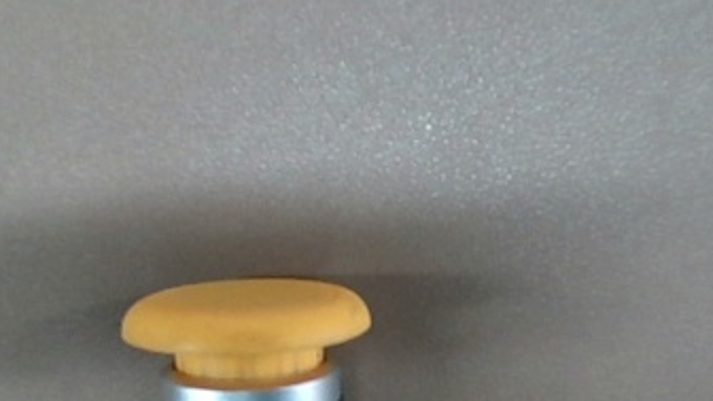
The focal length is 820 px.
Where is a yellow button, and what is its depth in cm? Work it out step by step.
Location: (230, 329)
Edges: (122, 332), (363, 332)
Size in the image = 363 - 122 = 241 px
True size ≈ 3.9 cm
Distance from the camera = focal length · true size / size in the image = 820 · 3.9 / 241 = 13.3 cm
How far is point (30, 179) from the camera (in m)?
0.145
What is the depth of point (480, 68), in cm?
14.5
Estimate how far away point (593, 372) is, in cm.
15.4
